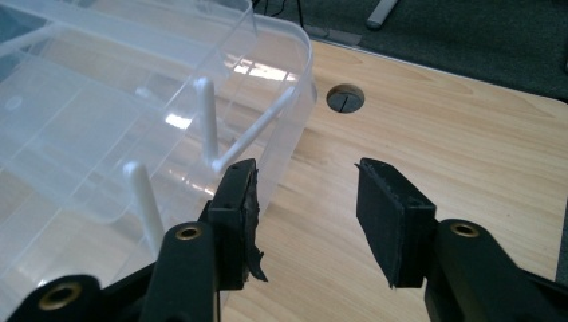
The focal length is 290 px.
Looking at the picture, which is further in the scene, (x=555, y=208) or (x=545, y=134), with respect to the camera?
(x=545, y=134)

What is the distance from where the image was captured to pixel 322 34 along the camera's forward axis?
1.386 m

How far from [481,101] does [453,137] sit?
6.5 centimetres

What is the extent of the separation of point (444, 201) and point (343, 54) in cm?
24.2

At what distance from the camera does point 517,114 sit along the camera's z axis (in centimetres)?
33.6

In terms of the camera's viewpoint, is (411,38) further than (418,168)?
Yes

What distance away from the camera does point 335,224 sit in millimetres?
310

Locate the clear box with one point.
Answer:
(121, 121)

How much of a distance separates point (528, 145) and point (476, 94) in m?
0.082

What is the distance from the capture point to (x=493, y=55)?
3.872 feet

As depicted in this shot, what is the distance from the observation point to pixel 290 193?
1.094 feet

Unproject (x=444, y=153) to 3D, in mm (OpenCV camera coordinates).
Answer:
(182, -8, 328)

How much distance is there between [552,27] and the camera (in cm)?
119.7

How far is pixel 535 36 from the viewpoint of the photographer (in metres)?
1.189

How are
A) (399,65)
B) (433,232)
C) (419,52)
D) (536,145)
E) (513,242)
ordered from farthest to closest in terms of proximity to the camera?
(419,52), (399,65), (536,145), (513,242), (433,232)

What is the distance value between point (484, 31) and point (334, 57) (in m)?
1.211

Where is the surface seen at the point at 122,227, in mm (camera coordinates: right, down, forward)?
(-186, 77, 334)

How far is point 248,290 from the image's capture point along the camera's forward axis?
0.293 meters
